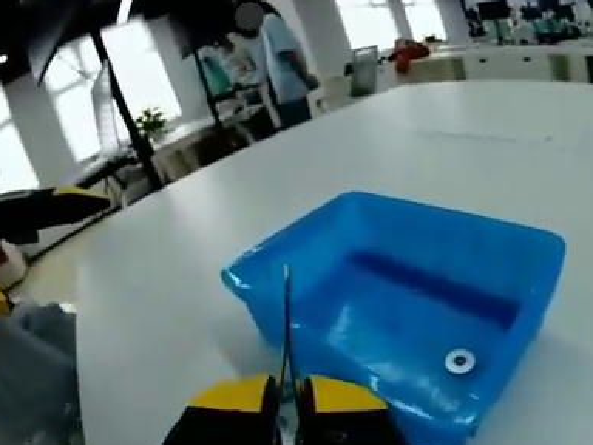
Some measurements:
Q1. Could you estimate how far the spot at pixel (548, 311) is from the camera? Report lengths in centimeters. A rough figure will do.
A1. 15

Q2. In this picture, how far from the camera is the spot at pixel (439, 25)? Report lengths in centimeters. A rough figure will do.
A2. 519

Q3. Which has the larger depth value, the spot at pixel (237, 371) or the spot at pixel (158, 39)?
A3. spot at pixel (158, 39)

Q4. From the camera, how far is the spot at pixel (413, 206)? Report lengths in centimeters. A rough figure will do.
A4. 20

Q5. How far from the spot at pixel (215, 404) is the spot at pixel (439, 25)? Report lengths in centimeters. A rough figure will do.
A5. 709

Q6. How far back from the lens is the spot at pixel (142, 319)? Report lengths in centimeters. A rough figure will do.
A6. 27

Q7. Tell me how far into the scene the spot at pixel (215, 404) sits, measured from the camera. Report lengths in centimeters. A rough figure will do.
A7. 8

